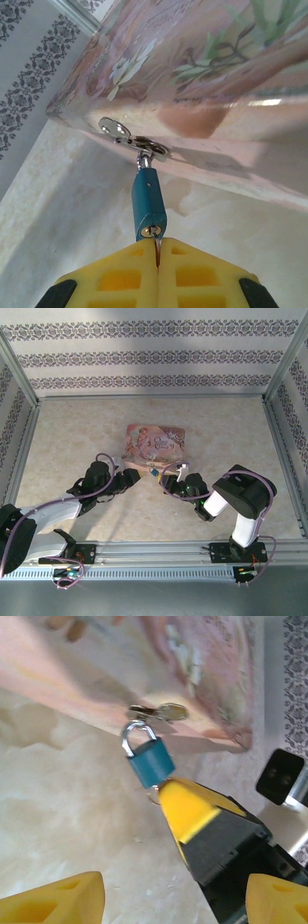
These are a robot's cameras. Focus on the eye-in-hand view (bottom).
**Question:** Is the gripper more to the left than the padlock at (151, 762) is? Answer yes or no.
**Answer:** No

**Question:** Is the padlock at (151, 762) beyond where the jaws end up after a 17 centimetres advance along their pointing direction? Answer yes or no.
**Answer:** No

